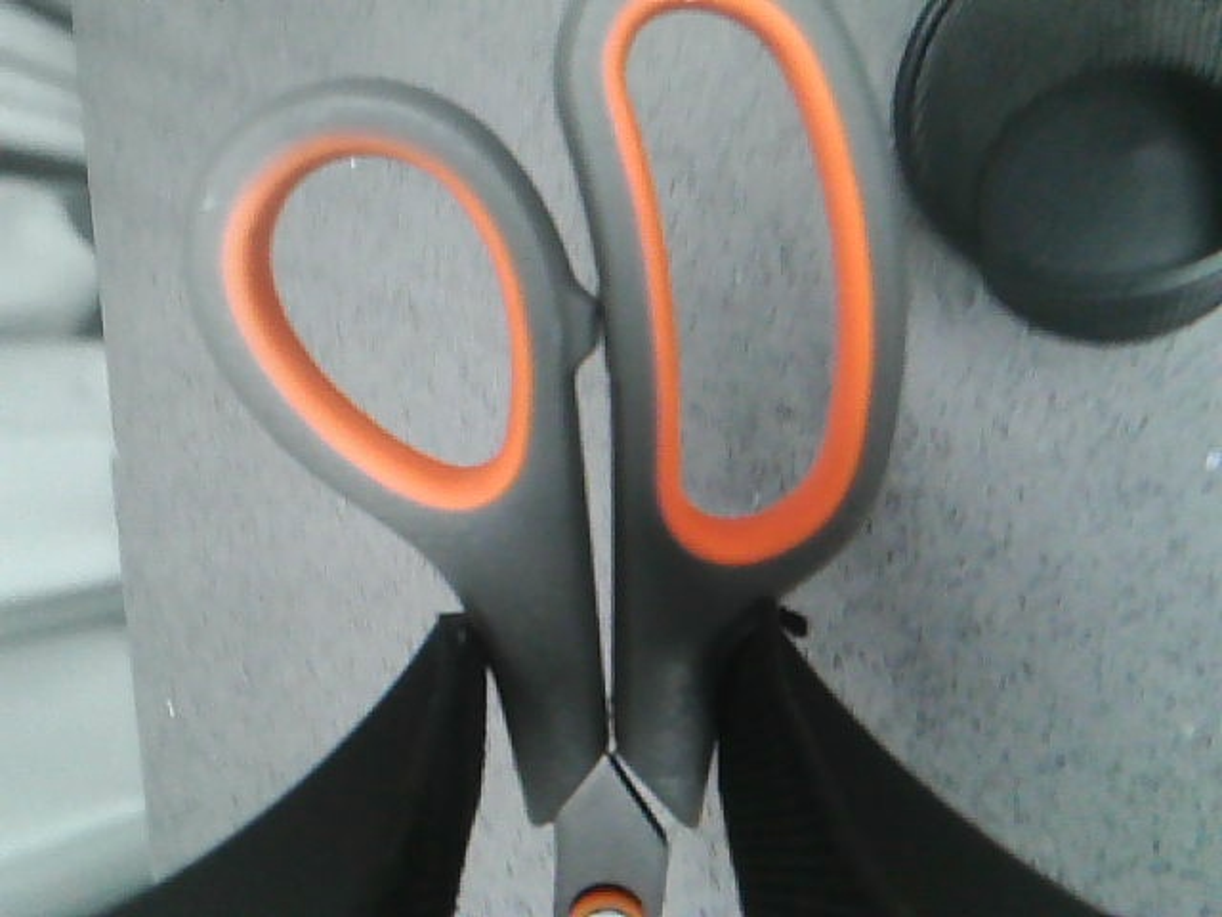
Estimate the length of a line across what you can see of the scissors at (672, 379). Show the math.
Physical span ≈ 6.3 cm
Opposite edges: (410, 542), (896, 242)
Span in pixels = √((896 - 410)² + (542 - 242)²) = 571 px
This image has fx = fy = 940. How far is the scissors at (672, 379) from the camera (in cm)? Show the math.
Depth = focal length × physical span / span in pixels = 940 × 6.3 / 571 = 10.4 cm
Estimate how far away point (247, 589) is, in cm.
44.0
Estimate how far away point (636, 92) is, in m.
0.36
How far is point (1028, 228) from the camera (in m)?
0.29
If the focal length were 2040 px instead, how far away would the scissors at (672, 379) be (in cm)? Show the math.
Depth = focal length × physical span / span in pixels = 2040 × 6.3 / 571 = 22.5 cm
